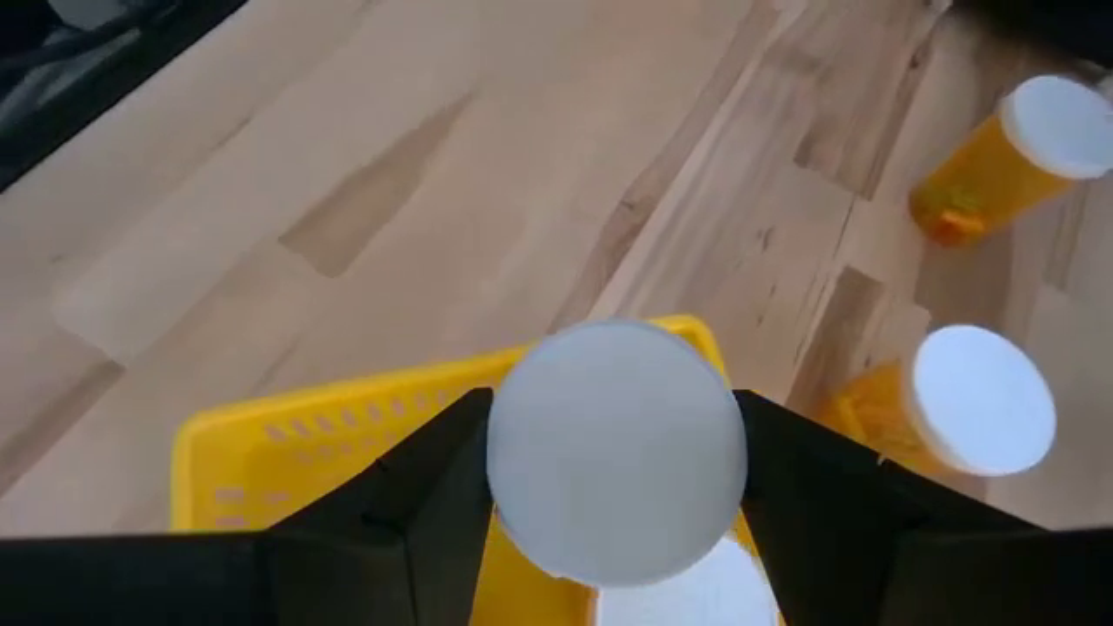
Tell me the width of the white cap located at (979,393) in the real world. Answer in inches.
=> 1.8 inches or so.
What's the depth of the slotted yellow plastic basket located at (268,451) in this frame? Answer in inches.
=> About 7.1 inches from the camera.
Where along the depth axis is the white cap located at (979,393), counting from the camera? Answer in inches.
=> Around 6.7 inches.
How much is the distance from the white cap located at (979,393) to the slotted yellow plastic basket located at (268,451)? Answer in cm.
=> Approximately 22.1 centimeters.
